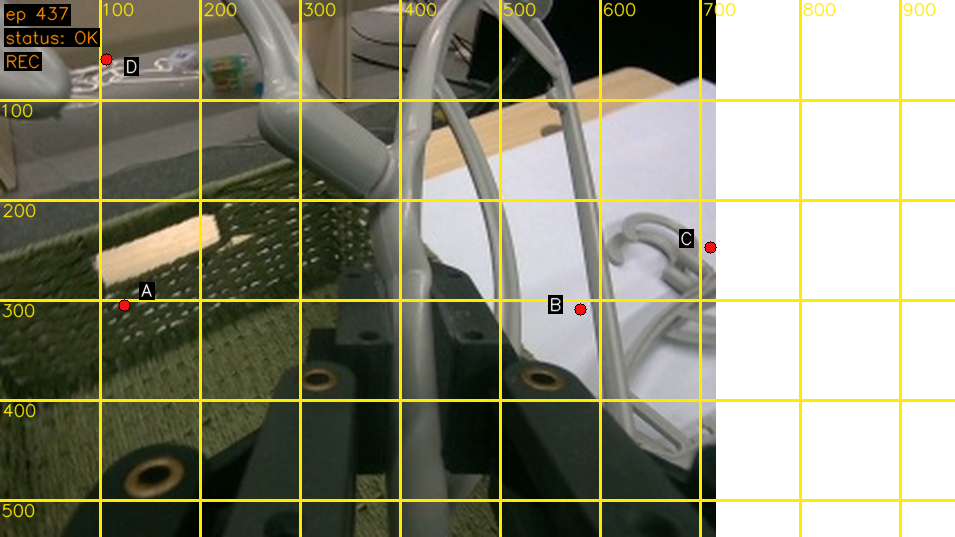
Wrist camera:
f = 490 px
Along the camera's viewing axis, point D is 143.7 centimeters out.
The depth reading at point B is 40.3 centimeters.
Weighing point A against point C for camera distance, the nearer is point A.
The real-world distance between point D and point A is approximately 140.8 centimeters.
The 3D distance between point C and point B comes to 16.5 centimeters.
